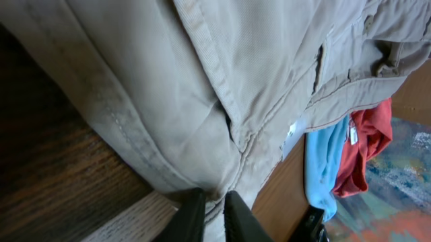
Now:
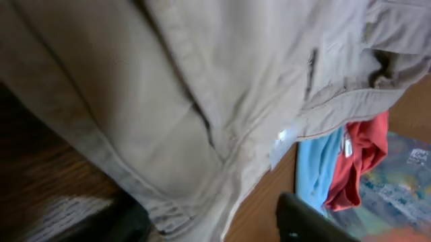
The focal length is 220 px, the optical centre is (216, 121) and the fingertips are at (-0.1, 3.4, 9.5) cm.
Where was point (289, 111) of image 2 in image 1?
[299, 105]
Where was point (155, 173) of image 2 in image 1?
[187, 166]
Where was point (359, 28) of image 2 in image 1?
[361, 21]
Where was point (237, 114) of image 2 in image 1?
[253, 111]
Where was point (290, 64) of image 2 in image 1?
[299, 62]
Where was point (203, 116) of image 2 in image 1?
[225, 114]
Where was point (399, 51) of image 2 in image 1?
[399, 40]
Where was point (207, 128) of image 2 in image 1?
[227, 124]
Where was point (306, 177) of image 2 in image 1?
[315, 165]
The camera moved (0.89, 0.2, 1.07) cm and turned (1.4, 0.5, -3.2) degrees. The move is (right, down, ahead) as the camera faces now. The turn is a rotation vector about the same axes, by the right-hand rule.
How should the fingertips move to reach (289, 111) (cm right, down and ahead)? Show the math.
Match in image 1: (299, 105)
Lens distortion: small
With the camera's turn undone = (299, 105) rotated by (-1.4, -0.5, 3.2) degrees = (297, 115)
Disparity in x = 297 - 289 = 8 px, too small to triangulate
Depth by eye ≈ 14.0 cm
Right of the camera = (x - centre x) × depth / focal length = (289 - 216) × 14.0 / 220 = 4.6 cm
Down from the camera = (y - centre y) × depth / focal length = (111 - 121) × 14.0 / 220 = -0.6 cm
Offset = (right, down, depth) - fingertips = (4.6, -0.6, 14.0) - (-0.1, 3.4, 9.5) = (4.7, -4.0, 4.5) cm
If I closed now, would that point be between the fingertips? no
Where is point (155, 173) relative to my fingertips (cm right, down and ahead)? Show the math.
Match in image 1: (187, 166)
Lens distortion: small
With the camera's turn undone = (187, 166) rotated by (-1.4, -0.5, 3.2) degrees = (182, 170)
Disparity in x = 182 - 155 = 27 px
Pixels from centre = 182 - 216 = -34 px
Depth = (focal length × move right - pixels from centre × move ahead) / disparity = (220 × 0.89 - (-34) × 1.07) / 27 = (195.8 - (-36.38)) / 27 = 232.18 / 27 = 8.6 cm
Right of the camera = (x - centre x) × depth / focal length = (155 - 216) × 8.6 / 220 = -2.4 cm
Down from the camera = (y - centre y) × depth / focal length = (173 - 121) × 8.6 / 220 = 2.0 cm
Offset = (right, down, depth) - fingertips = (-2.4, 2.0, 8.6) - (-0.1, 3.4, 9.5) = (-2.3, -1.4, -0.9) cm
If I closed now, would that point be between the fingertips? maybe
